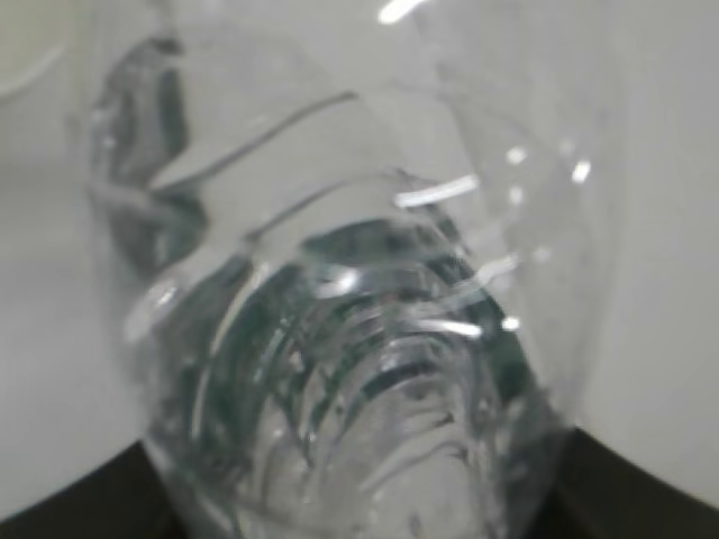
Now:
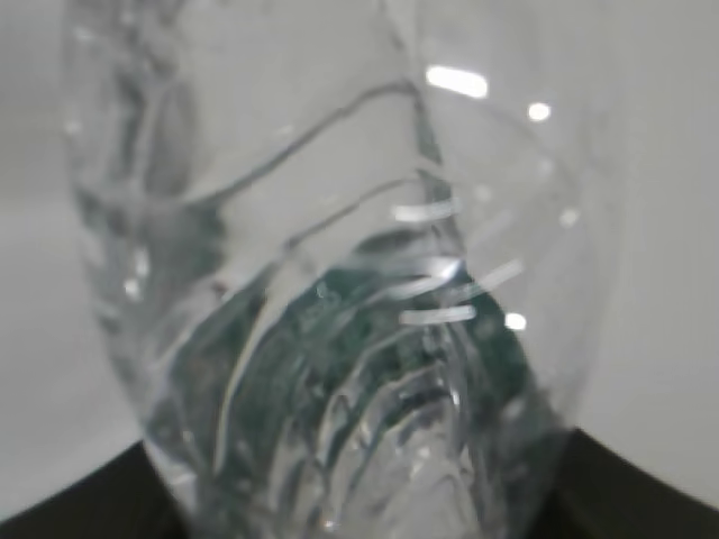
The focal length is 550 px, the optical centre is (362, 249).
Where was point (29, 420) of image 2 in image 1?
hidden
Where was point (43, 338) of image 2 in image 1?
[140, 421]
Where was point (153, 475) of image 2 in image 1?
on the gripper
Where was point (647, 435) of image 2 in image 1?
out of view
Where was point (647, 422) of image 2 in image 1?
out of view
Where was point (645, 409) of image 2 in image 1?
out of view
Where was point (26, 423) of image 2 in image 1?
hidden
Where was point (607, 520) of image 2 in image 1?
on the gripper
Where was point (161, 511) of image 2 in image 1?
on the gripper
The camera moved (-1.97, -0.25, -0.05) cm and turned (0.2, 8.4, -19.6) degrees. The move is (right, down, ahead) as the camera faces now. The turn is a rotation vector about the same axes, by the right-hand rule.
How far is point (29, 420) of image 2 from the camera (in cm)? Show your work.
Match in image 1: hidden, so can't triangulate
Estimated depth: about 20.5 cm
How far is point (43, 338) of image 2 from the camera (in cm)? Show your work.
Match in image 1: (140, 421)
Lens distortion: small
Without the rotation = (140, 421) rotated by (-0.2, -8.4, 19.6) degrees = (-10, 331)
Parallax in x = -10 - 43 = -53 px
Pixels from centre = -10 - 362 = -372 px
Depth = (focal length * move right - pixels from centre * move ahead) / parallax = (550 * (-1.97) - (-372) * (-0.05)) / (-53) = (-1083.5 - 18.6) / (-53) = -1102.1 / (-53) = 20.8 cm
